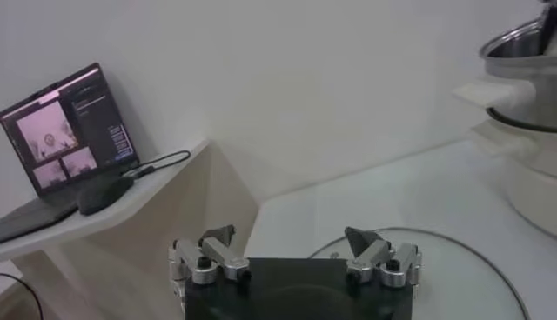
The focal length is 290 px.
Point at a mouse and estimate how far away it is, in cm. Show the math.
Pixel: (101, 193)
Endpoints: (78, 205), (133, 178)
Size in pixels = √((133 - 78)² + (205 - 178)²) = 61 px
Physical size ≈ 9.6 cm
Depth = focal length × physical size / size in pixels = 290 × 9.6 / 61 = 45.6 cm
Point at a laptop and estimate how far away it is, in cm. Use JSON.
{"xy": [64, 128], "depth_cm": 73.0}
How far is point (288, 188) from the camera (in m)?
0.734
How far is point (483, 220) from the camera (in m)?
0.399
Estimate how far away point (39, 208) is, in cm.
63.0
